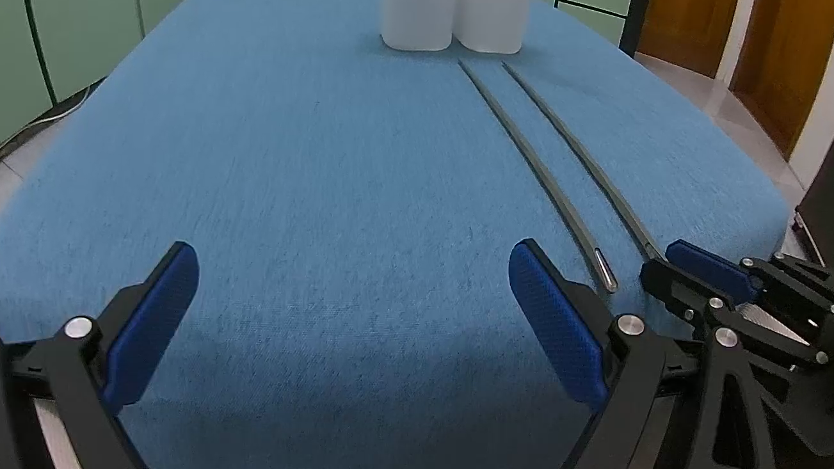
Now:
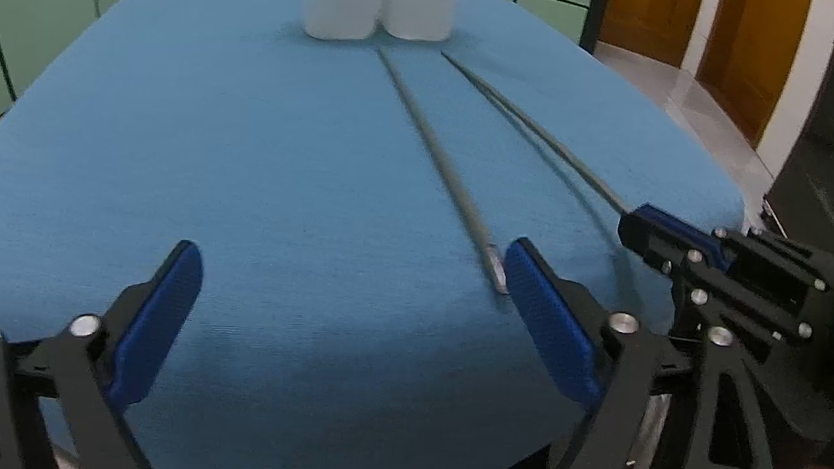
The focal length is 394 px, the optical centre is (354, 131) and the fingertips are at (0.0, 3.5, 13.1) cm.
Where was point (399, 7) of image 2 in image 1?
[473, 20]
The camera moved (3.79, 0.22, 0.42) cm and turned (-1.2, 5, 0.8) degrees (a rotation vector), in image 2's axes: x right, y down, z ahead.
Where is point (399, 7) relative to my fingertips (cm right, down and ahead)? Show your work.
In image 1: (473, 20)
Lens distortion: too large to triangulate
Depth by eye ~ 34.4 cm
Right of the camera ~ 4.2 cm
Down from the camera ~ -11.3 cm
From the fingertips = (right, down, depth) - fingertips = (4.2, -11.3, 34.4) - (0.0, 3.5, 13.1) = (4.2, -14.8, 21.3) cm
If I closed now, would that point be between the fingertips? no
